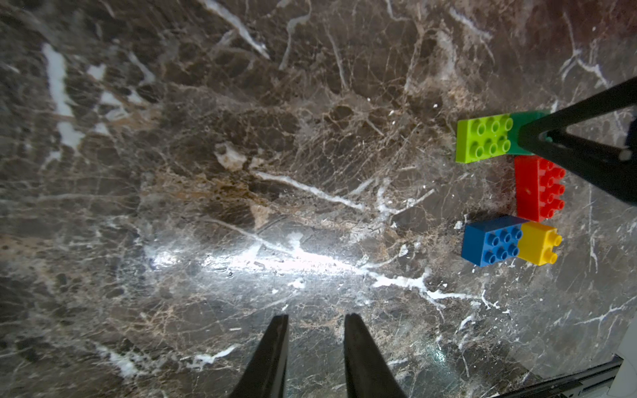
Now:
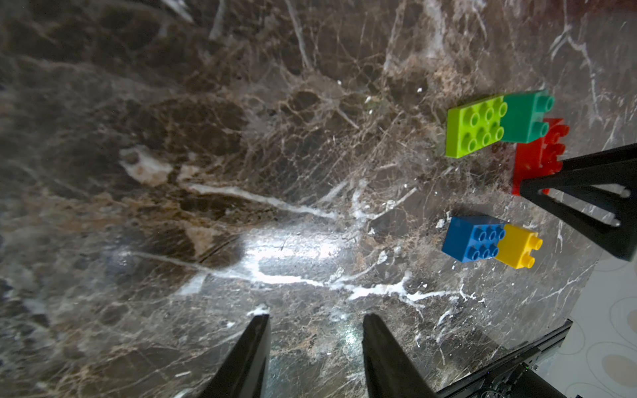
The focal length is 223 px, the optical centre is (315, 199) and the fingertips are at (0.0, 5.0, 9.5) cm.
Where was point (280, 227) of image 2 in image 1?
[318, 212]
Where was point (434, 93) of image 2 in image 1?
[448, 108]
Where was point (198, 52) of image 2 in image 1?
[271, 78]
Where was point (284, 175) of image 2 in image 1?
[324, 170]
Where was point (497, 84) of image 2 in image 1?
[508, 102]
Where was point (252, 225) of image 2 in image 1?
[297, 208]
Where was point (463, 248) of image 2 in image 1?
[479, 253]
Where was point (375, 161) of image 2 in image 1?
[397, 163]
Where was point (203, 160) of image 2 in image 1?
[267, 154]
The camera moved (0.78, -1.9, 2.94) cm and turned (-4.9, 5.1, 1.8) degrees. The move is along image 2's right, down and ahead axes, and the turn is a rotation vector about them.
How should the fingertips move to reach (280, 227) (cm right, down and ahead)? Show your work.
In image 1: (318, 212)
Lens distortion: small
Corrected for the turn = (318, 212) rotated by (4.9, -5.1, -1.8) degrees = (298, 193)
Parallax in y = 193 - 227 = -34 px
Pixels from centre = 193 - 199 = -6 px
Depth = (focal length * move down - pixels from centre * move ahead) / parallax = (223 * (-1.9) - (-6) * 2.94) / (-34) = (-423.7 - (-17.64)) / (-34) = -406.06 / (-34) = 11.9 cm
Right of the camera = (x - centre x) * depth / focal length = (280 - 315) * 11.9 / 223 = -1.9 cm
Down from the camera = (y - centre y) * depth / focal length = (227 - 199) * 11.9 / 223 = 1.5 cm
From the fingertips = (right, down, depth) - fingertips = (-1.9, 1.5, 11.9) - (0.0, 5.0, 9.5) = (-1.9, -3.5, 2.4) cm
Is that point where the fingertips would close? no
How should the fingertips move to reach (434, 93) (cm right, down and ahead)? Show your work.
In image 1: (448, 108)
Lens distortion: small
Corrected for the turn = (448, 108) rotated by (4.9, -5.1, -1.8) degrees = (424, 86)
Parallax in x = 424 - 434 = -10 px
Pixels from centre = 424 - 315 = 109 px
Depth = (focal length * move right - pixels from centre * move ahead) / parallax = (223 * 0.78 - 109 * 2.94) / (-10) = (173.94 - 320.46) / (-10) = -146.52 / (-10) = 14.7 cm
Right of the camera ~ 7.9 cm
Down from the camera ~ -6.5 cm
From the fingertips = (right, down, depth) - fingertips = (7.9, -6.5, 14.7) - (0.0, 5.0, 9.5) = (7.9, -11.5, 5.2) cm
Is that point where the fingertips would close? no
